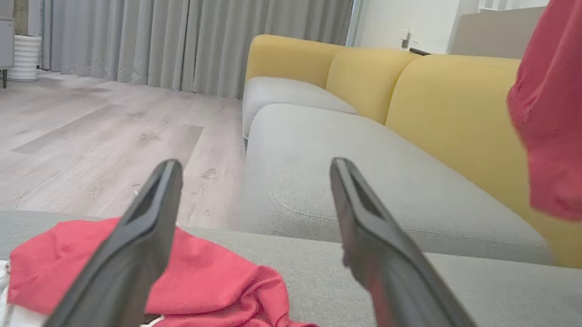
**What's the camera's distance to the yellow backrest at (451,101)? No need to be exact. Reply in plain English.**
About 1.3 m from the camera.

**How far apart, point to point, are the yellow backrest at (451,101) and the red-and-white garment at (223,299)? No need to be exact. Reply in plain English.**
I'd say 1.2 m.

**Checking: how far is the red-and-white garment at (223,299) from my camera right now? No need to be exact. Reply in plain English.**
0.3 m.

